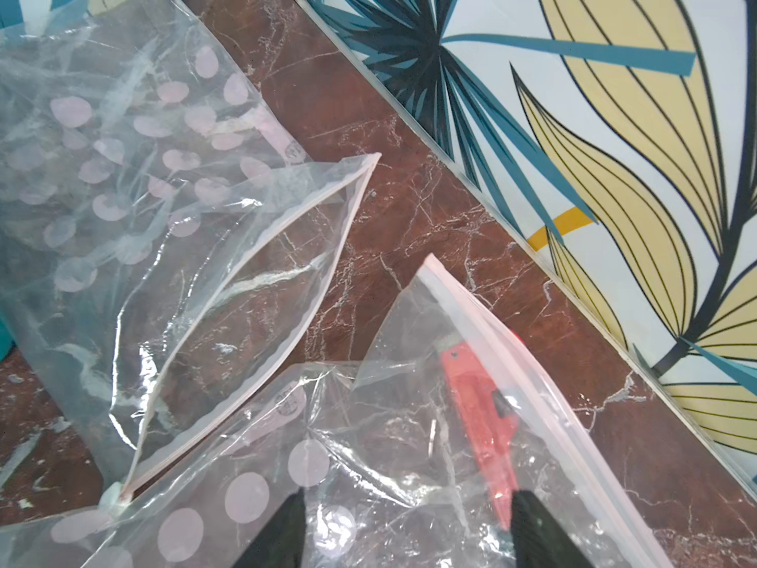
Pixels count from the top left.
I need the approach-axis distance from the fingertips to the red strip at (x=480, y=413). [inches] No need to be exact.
5 in
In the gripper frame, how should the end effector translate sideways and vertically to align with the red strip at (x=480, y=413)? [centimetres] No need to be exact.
right by 5 cm, then down by 7 cm
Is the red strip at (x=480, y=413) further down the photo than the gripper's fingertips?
no
